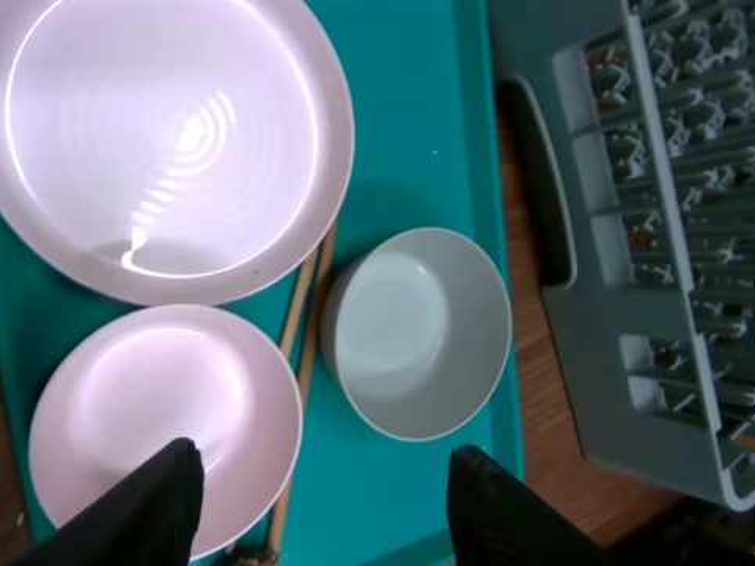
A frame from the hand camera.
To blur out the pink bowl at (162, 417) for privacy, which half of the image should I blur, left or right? left
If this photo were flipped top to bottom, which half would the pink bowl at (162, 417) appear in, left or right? left
